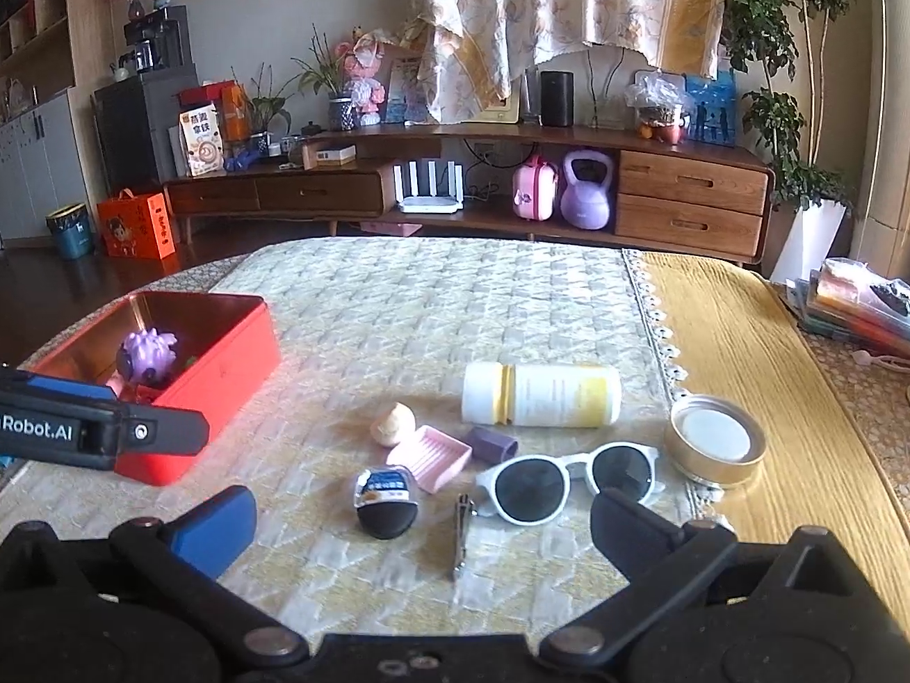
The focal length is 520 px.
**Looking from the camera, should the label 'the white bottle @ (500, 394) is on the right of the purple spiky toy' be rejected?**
No.

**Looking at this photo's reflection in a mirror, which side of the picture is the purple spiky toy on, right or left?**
Right.

